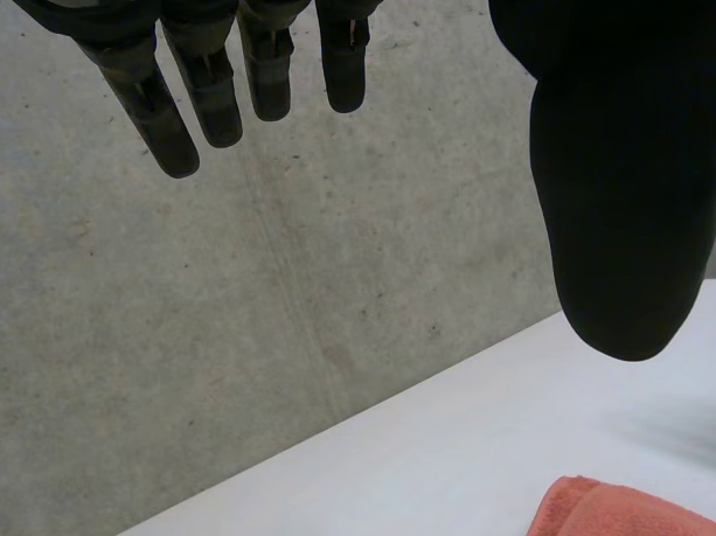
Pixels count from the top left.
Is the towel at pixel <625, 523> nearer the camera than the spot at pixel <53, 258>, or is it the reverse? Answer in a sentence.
The towel at pixel <625, 523> is nearer the lens.
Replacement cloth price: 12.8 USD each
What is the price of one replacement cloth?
One replacement cloth costs 12.8 USD.
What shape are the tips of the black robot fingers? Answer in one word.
Rounded
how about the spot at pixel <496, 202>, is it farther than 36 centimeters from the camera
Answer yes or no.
yes
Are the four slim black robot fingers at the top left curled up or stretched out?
The four slim black fingers are stretched out.
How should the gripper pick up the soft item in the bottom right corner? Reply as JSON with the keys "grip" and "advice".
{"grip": "gentle pinch", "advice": "Pinch a fold of the fabric and lift it slowly off the white surface."}
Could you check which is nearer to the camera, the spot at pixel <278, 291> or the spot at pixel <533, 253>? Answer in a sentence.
The closer one is the spot at pixel <278, 291>.
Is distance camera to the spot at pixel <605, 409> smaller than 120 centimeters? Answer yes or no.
yes
